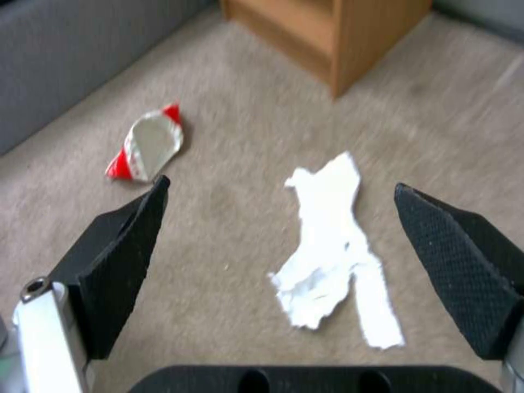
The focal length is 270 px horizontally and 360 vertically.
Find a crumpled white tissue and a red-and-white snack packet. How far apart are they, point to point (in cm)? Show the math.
Crumpled white tissue: at (327, 250), depth ≈ 34.4 cm
Red-and-white snack packet: at (147, 143), depth ≈ 46.4 cm
Gap across the image ≈ 31.1 cm
Depth gap = 46.4 − 34.4 = 12.0 cm
Straight-line distance = √(gap across the image² + depth gap²) = √(31.1² + 12.0²) = 33.3 cm
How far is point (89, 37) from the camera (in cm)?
60.1
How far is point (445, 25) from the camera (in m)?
0.55
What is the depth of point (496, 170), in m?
0.38
